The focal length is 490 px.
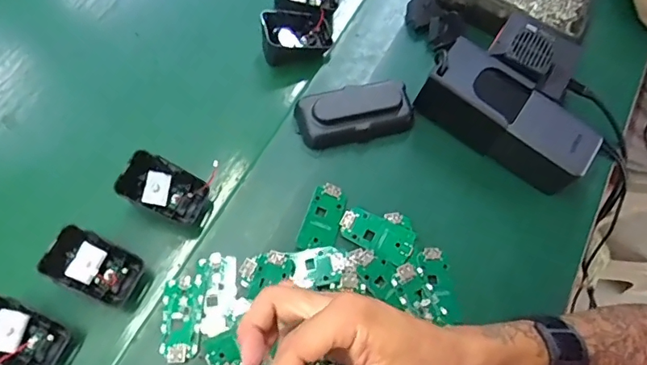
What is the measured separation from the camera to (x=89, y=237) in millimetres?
387

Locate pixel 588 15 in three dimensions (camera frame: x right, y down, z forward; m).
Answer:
(0.256, -0.161, 0.474)

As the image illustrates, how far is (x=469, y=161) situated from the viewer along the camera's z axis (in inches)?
18.51

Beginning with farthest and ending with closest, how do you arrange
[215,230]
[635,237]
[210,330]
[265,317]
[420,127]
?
[635,237], [420,127], [215,230], [210,330], [265,317]

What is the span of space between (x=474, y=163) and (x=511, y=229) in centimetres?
7.0

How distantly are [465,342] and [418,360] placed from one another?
0.131ft

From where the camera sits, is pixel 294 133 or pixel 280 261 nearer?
pixel 280 261

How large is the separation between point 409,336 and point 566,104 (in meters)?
0.319

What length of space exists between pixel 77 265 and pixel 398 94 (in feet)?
1.004

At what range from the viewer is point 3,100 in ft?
1.564

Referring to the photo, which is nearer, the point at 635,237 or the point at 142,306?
the point at 142,306

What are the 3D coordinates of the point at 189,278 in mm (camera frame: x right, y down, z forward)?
(-108, 77, 393)

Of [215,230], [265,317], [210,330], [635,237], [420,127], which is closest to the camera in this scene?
[265,317]

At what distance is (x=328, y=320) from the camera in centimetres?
27.9

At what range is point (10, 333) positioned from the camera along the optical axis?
1.199ft

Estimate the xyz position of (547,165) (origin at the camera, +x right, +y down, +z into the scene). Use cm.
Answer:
(19.5, -1.5, 42.7)

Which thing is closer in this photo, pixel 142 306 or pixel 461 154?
pixel 142 306

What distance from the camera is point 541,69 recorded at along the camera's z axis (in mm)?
446

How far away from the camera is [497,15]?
49.8cm

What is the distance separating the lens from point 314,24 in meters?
0.497

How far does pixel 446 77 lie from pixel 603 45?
11.49 inches

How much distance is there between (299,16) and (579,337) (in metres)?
0.372

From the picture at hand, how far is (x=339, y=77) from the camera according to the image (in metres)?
0.481
